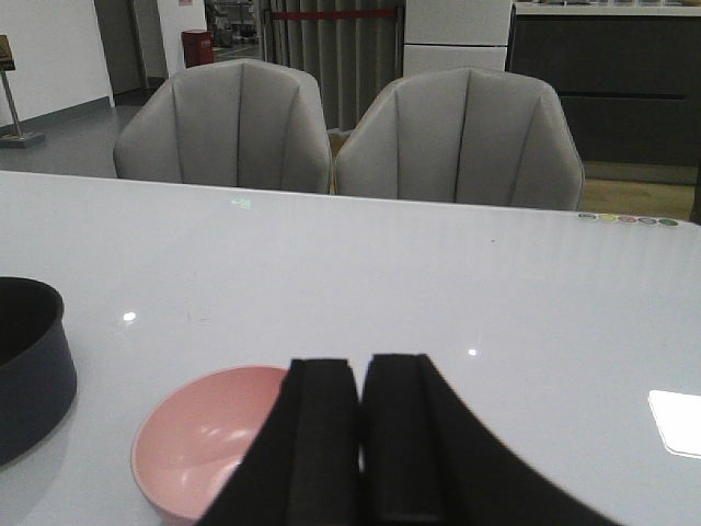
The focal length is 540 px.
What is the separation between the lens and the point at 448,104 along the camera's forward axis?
3.700 feet

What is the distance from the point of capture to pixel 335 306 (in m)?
0.606

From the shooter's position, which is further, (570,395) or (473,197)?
(473,197)

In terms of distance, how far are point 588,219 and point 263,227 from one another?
0.484 metres

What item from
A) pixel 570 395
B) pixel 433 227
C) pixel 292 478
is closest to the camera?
pixel 292 478

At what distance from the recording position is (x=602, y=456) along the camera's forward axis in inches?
16.21

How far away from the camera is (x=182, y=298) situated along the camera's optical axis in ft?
2.043

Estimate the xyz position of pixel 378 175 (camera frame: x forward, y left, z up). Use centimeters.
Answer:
(112.3, -6.5, 15.5)

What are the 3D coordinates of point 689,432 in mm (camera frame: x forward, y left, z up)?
(433, -273, -145)

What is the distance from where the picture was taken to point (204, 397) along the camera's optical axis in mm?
405

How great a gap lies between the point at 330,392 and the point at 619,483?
379 millimetres

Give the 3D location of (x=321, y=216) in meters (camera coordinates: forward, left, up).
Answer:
(0.839, 0.040, 0.053)

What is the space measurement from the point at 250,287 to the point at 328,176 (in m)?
0.502

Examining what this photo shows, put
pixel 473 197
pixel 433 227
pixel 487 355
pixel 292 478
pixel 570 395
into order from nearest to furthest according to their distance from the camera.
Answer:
pixel 292 478, pixel 570 395, pixel 487 355, pixel 433 227, pixel 473 197

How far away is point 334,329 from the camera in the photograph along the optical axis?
0.564m

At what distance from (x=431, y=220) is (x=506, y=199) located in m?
0.345

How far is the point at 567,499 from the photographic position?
7.0 centimetres

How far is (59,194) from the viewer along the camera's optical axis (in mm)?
939

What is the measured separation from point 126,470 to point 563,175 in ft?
2.800

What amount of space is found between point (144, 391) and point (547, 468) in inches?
13.34

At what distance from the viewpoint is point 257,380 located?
413mm

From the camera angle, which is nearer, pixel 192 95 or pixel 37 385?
pixel 37 385

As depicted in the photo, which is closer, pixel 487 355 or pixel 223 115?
pixel 487 355
